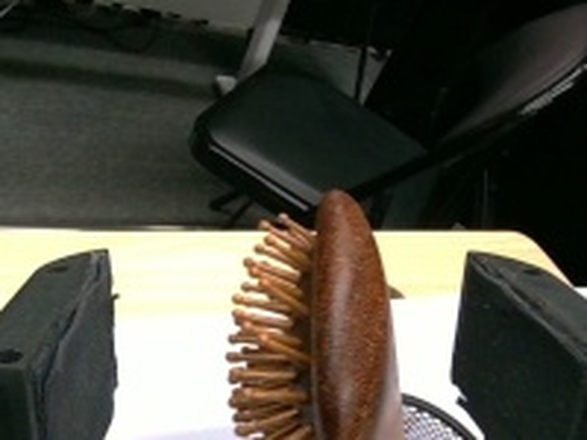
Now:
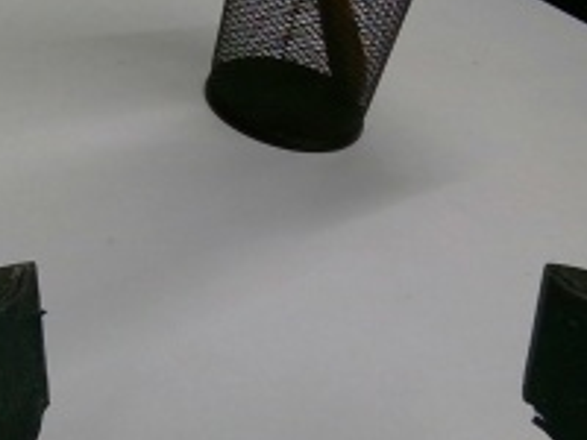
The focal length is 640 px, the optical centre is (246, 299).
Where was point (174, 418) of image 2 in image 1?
out of view
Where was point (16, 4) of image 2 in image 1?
hidden
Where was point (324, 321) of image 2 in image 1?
out of view
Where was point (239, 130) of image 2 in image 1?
out of view
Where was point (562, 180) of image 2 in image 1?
out of view
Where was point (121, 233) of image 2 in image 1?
out of view
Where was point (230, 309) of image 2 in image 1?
out of view
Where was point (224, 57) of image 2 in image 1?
out of view
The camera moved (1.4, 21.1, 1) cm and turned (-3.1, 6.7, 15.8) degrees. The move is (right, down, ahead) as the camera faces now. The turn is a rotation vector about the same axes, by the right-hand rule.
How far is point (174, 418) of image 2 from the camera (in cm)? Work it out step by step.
Match in image 1: out of view, so can't triangulate
Depth ~ 18.1 cm
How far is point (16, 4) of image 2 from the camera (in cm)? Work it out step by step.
Match in image 1: hidden, so can't triangulate
Depth ~ 34.5 cm
